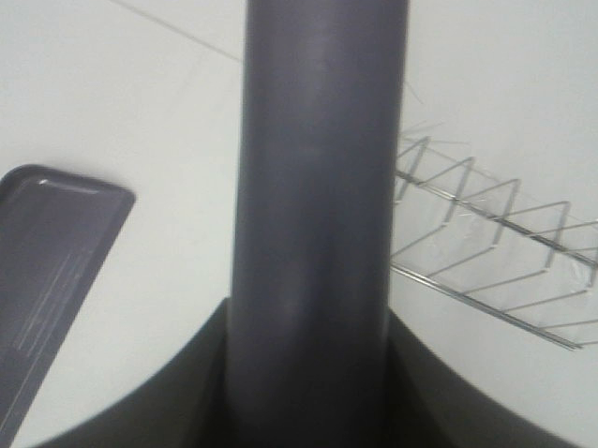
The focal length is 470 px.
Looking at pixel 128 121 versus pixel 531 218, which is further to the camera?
pixel 531 218

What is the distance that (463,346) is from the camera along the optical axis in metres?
0.41

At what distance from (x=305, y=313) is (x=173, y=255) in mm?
309

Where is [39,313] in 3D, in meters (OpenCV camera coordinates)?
(-0.187, 0.064, 0.345)

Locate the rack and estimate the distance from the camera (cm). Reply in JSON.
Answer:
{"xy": [496, 253], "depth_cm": 43.8}

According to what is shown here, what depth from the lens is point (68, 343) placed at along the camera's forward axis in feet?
1.14

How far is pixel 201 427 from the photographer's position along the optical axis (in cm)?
6.6

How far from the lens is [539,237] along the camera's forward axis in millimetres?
451

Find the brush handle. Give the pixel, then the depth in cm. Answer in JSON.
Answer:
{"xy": [318, 206], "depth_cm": 8.3}

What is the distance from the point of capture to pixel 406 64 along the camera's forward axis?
46.2cm

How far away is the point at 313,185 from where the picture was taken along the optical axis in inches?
3.28

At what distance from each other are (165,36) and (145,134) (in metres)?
0.10

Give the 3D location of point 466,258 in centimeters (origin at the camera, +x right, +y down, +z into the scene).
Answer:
(15.3, 3.1, 43.1)

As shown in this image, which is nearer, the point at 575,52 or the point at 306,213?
the point at 306,213

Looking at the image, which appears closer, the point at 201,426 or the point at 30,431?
the point at 201,426

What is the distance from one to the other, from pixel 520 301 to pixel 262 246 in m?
0.41

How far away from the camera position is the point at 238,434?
3.30 inches

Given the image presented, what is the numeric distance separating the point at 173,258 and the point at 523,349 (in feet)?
1.03

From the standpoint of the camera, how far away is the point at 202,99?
0.41 meters
